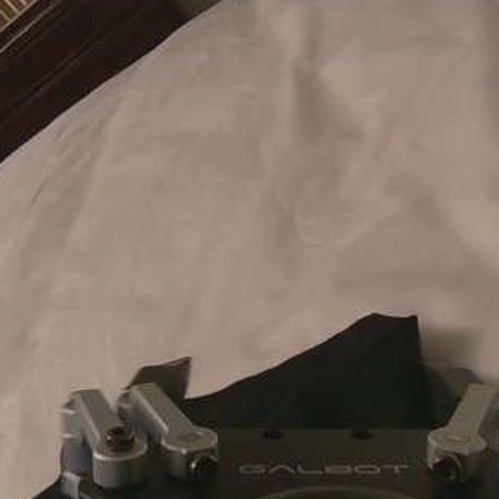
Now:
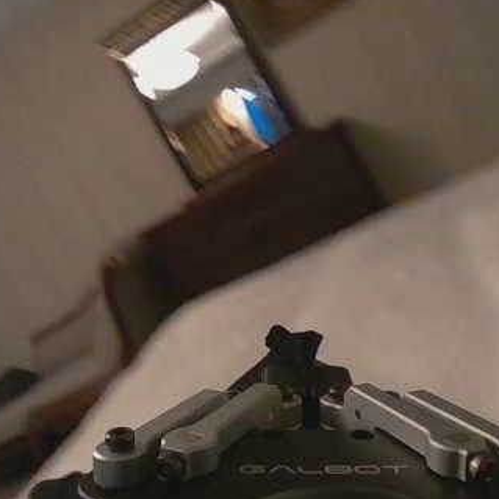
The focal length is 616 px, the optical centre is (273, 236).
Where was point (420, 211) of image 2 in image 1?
[218, 8]
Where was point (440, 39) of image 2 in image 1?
out of view
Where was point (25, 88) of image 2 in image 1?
out of view
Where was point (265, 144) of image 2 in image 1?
out of view
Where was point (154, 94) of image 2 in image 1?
out of view
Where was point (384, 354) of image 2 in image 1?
[187, 117]
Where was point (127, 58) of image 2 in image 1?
out of view
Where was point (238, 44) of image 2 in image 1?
out of view
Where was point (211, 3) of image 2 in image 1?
out of view
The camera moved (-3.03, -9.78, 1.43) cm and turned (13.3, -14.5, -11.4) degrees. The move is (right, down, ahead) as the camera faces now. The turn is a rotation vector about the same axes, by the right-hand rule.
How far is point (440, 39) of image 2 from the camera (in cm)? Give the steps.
Same point in image 1: out of view, so can't triangulate
Depth ≈ 310.5 cm
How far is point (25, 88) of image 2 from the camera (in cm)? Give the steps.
Same point in image 1: out of view, so can't triangulate
Depth ≈ 346.0 cm
